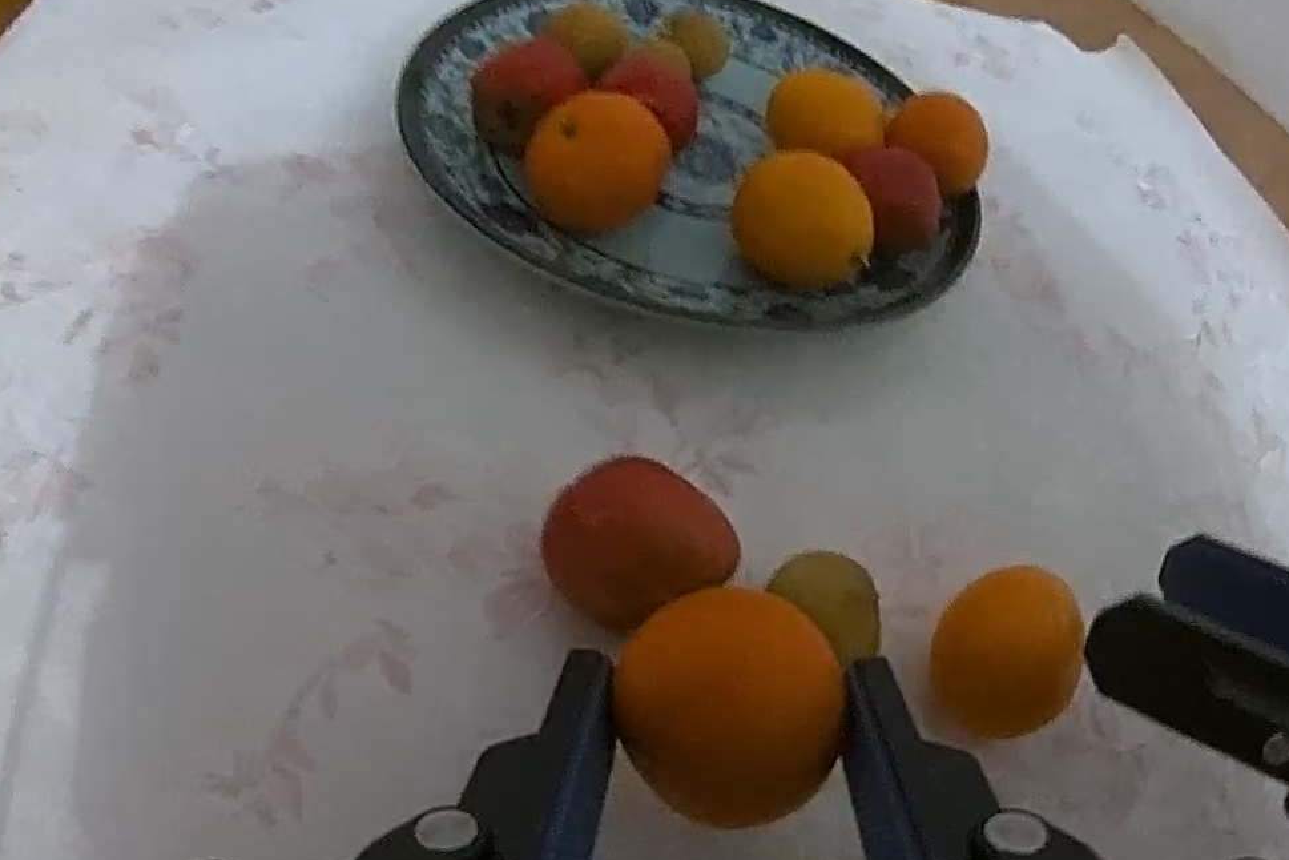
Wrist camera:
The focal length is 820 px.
Is the orange @ (728, 688) less wide than 5 centimetres? True or false?
True.
For the white floral cloth @ (166, 461) to end up at the blue-patterned plate @ (676, 262), does it shift right or left?
Right.
What is the depth of the blue-patterned plate @ (676, 262) relative to the orange @ (728, 688), as seen from the camera: farther or closer?
Farther.
Toward the blue-patterned plate @ (676, 262) in the image: is the red fruit @ (522, 81) moved up or down?
Down.
For reaching the white floral cloth @ (166, 461), does the blue-patterned plate @ (676, 262) go up or down in the picture?
Down.
In the picture, would the white floral cloth @ (166, 461) be moved right or left to get to the orange @ (728, 688)?
Right.
Which way across the photo must the red fruit @ (522, 81) be dragged so that it reaches the orange @ (728, 688)? Answer right or left.
Right.
